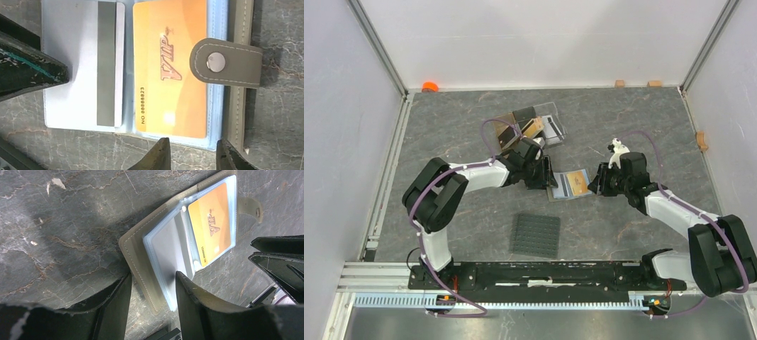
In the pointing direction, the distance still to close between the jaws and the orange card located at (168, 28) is 2.8 in.
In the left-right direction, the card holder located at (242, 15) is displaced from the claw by 1.1 in to the right.
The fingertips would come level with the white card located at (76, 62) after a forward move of 2.9 in.
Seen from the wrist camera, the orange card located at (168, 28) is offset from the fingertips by 0.6 in to the left.
